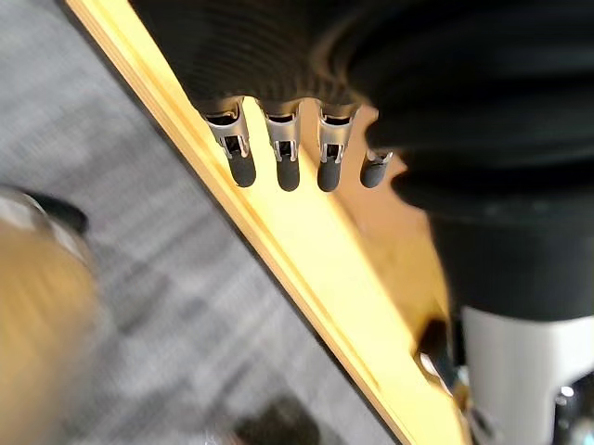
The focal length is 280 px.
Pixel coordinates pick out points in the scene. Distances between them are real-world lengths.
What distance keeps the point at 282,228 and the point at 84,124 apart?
37.0cm

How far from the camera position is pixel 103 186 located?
0.47 m

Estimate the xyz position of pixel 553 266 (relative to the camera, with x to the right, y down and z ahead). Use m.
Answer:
(0.044, 0.006, 0.049)

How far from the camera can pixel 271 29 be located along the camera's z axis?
0.06 m

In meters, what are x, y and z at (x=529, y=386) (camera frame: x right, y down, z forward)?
(0.049, 0.034, 0.061)

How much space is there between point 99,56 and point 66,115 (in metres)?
0.12

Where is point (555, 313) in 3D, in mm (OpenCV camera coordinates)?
(47, 16, 53)

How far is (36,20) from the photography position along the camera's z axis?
0.43 meters

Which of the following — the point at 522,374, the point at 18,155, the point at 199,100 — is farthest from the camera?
the point at 18,155

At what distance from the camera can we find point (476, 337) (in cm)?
6.6

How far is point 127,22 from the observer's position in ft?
1.07

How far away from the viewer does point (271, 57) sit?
7.1cm

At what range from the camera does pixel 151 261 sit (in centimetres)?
49.6

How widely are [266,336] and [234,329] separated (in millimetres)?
78

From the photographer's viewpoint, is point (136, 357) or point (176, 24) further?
point (136, 357)

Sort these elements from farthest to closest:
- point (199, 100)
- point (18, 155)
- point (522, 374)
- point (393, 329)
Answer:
point (393, 329) → point (18, 155) → point (199, 100) → point (522, 374)

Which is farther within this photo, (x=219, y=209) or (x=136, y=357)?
(x=219, y=209)

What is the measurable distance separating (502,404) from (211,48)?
115 mm

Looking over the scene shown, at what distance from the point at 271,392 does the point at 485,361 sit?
641mm

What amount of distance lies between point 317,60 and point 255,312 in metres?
0.58

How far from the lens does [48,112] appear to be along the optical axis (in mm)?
433

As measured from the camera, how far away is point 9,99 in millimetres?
407
